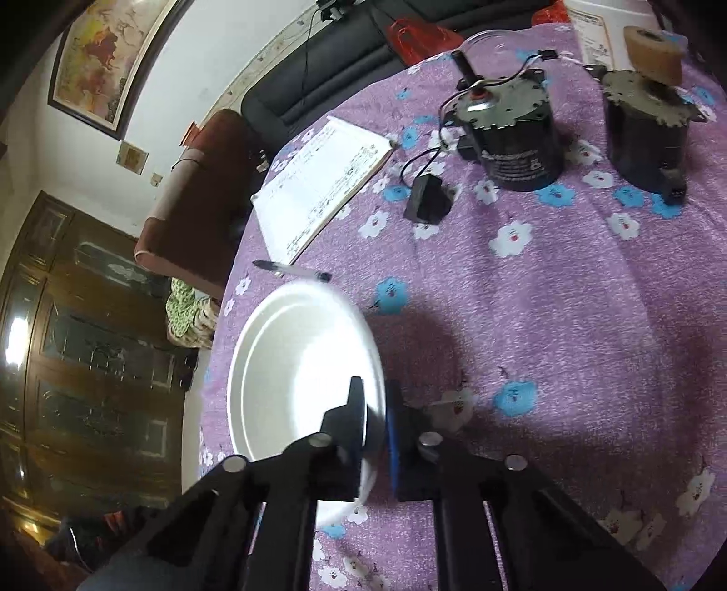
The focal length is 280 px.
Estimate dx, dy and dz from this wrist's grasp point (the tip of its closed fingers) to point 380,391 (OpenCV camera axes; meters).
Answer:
(0.003, -0.007, -0.027)

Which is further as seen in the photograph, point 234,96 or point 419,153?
point 234,96

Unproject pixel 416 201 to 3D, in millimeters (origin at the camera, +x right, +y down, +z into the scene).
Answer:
(30, -73, 171)

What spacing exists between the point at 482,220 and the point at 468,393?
3.95 inches

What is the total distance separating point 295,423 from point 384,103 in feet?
1.101

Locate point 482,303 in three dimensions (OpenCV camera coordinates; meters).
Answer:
(0.059, -0.005, 0.140)

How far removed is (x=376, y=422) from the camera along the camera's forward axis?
0.099 m

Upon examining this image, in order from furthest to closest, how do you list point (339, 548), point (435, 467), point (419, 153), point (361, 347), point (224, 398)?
point (224, 398), point (419, 153), point (339, 548), point (361, 347), point (435, 467)

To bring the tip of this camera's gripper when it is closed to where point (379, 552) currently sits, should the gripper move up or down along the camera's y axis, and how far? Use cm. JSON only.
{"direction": "down", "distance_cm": 10.7}

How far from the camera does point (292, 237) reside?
273 mm

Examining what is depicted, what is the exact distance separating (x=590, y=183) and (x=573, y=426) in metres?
0.133

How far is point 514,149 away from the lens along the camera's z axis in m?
0.116

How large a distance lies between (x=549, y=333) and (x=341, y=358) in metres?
0.109

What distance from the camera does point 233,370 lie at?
16.7 centimetres

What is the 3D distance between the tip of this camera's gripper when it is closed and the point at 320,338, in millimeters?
48

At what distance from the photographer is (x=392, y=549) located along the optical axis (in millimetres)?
119

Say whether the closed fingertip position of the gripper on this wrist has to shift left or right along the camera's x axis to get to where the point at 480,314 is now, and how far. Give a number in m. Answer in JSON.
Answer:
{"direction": "right", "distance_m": 0.056}

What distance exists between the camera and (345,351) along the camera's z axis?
0.495ft

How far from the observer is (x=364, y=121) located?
26.9 cm

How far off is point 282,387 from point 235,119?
165.6cm

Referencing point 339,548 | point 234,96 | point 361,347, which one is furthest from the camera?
point 234,96

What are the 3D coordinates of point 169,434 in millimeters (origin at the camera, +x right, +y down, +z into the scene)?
(-2108, 1272, 2161)

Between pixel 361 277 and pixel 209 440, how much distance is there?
10.27 inches

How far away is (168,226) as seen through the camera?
889 mm

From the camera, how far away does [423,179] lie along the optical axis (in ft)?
0.549

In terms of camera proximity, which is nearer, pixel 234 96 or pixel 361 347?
pixel 361 347
